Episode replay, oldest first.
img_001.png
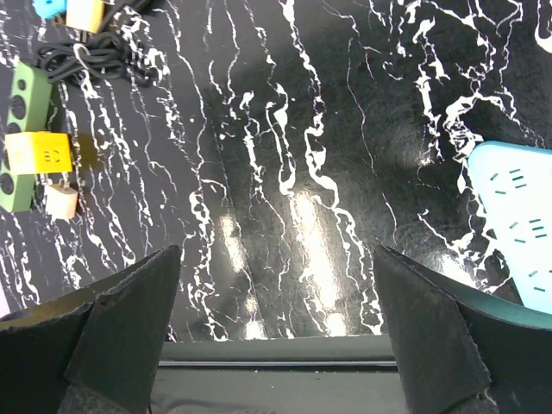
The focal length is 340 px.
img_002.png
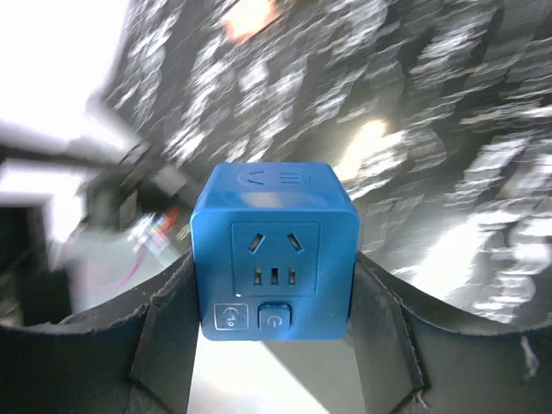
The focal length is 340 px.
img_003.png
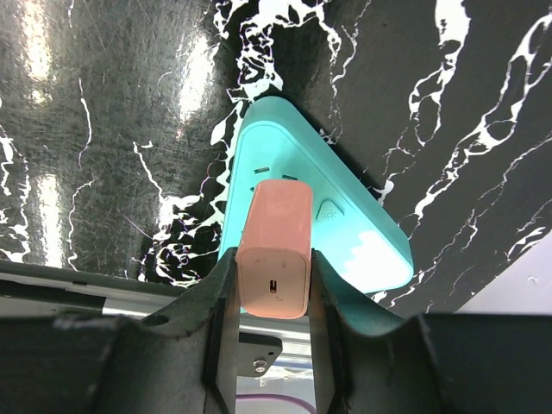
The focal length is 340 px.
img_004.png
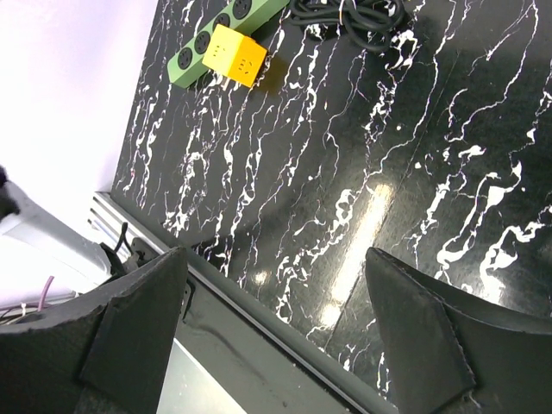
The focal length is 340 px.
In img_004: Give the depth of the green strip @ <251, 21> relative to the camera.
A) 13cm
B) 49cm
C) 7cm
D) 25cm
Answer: B)
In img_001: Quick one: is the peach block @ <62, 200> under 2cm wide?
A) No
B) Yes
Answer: A)
